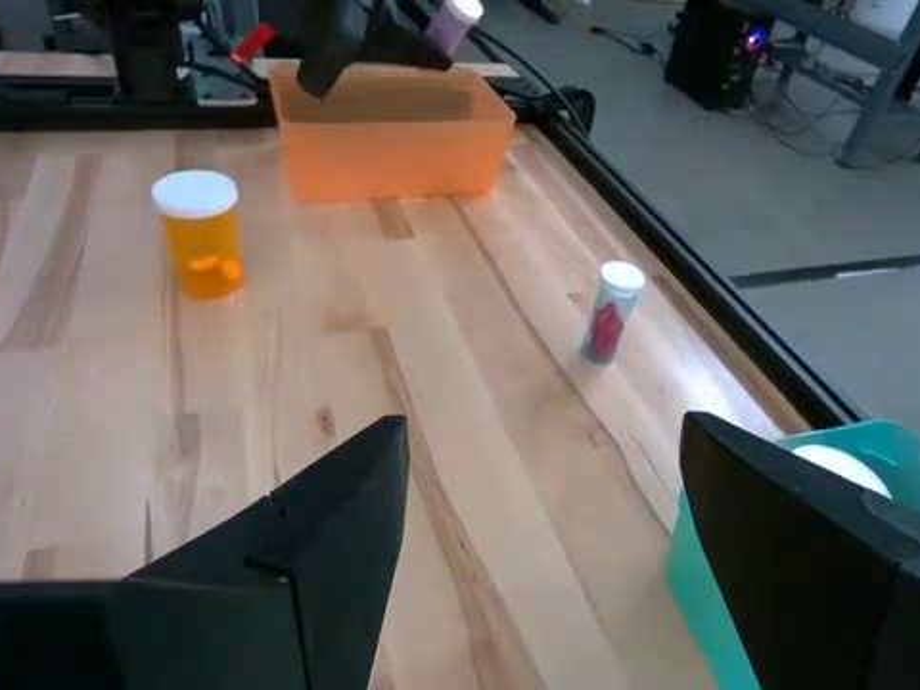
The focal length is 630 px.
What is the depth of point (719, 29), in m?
3.107
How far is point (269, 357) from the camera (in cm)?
35.3
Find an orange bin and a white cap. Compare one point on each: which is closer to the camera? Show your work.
Orange bin: at (403, 135), depth: about 48.0 cm
White cap: at (194, 194), depth: about 35.4 cm
Depths: 35.4 < 48.0
Closer to the camera: white cap
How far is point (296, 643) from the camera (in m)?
0.061
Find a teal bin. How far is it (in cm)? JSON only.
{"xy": [897, 453], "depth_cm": 28.3}
